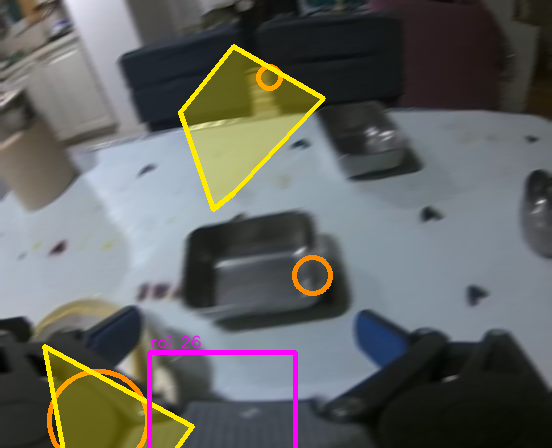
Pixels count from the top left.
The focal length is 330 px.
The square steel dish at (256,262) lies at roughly 14.6 inches from the camera.
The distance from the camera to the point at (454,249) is 13.4 inches.
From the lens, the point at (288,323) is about 12.4 inches away.
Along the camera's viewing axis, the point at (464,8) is 51.5 inches out.
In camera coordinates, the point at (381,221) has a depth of 15.1 inches.
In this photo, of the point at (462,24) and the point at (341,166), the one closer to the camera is the point at (341,166).
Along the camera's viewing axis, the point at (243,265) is 14.6 inches out.
